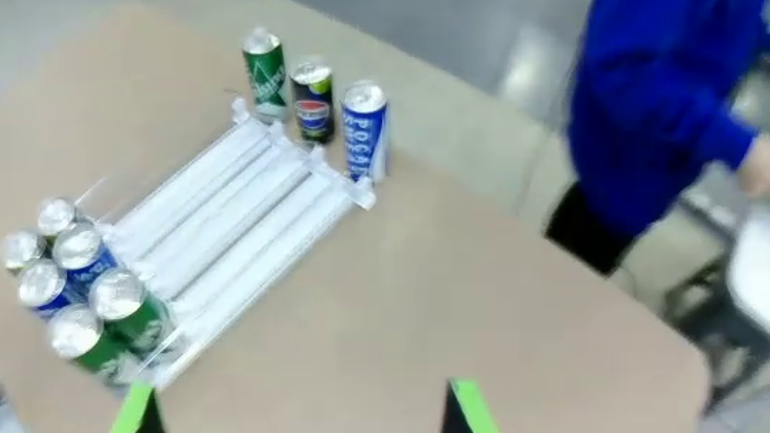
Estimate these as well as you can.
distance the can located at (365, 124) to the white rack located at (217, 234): 22.2 cm
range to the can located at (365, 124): 55.7 cm
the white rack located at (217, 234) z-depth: 62.3 cm
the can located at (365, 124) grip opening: 4.8 cm
